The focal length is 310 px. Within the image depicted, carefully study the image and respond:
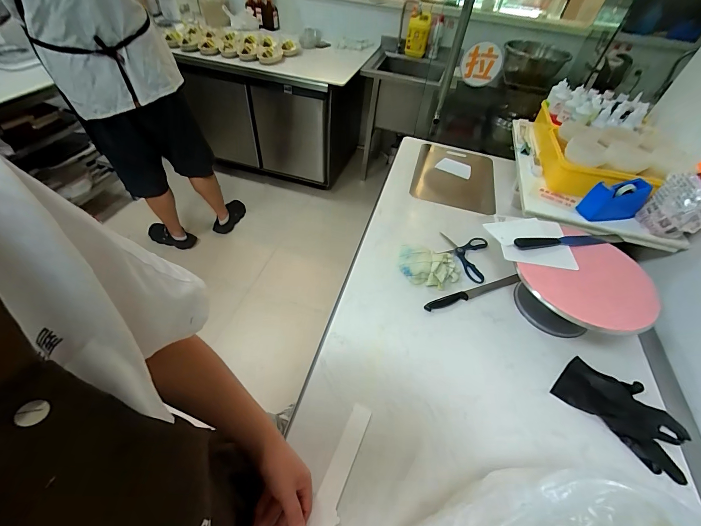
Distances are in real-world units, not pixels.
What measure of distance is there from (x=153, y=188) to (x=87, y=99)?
1.781 ft

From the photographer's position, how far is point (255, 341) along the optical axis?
2.205 meters

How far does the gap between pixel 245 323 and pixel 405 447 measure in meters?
1.951

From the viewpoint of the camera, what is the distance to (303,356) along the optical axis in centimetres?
209.8

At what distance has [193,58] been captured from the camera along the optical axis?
6.682 ft

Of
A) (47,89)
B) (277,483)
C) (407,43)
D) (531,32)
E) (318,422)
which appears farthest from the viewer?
(407,43)

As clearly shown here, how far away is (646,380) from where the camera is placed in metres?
0.641

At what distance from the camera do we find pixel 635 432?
0.589 metres

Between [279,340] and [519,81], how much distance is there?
2258 mm

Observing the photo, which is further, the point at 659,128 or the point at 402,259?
the point at 659,128

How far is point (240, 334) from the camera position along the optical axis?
7.318ft

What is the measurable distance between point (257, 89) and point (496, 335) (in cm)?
207.6

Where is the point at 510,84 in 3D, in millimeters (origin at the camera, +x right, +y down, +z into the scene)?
(982, -1095, 1885)

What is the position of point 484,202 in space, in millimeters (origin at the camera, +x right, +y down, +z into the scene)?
(492, -223, 1125)

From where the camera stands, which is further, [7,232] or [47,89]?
[47,89]

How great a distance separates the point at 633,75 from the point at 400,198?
1946 millimetres

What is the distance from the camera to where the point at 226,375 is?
0.428 metres

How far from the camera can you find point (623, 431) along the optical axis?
590 millimetres

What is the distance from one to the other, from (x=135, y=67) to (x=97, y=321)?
141.4 cm

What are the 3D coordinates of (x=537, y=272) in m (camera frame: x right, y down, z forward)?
(0.424, 0.022, 0.694)

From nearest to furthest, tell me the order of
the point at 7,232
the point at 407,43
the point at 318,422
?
the point at 7,232
the point at 318,422
the point at 407,43

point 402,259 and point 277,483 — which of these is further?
point 402,259

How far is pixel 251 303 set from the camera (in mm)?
2388
